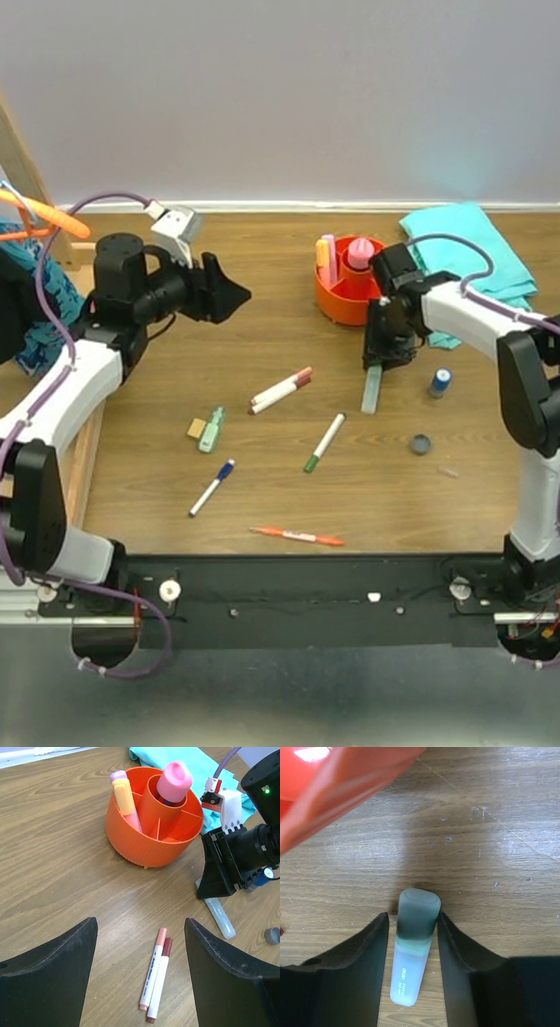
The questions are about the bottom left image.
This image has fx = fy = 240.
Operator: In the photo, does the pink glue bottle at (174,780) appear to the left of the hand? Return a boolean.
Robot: False
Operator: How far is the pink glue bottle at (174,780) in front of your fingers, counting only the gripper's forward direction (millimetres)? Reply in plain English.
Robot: I'd say 225 mm.
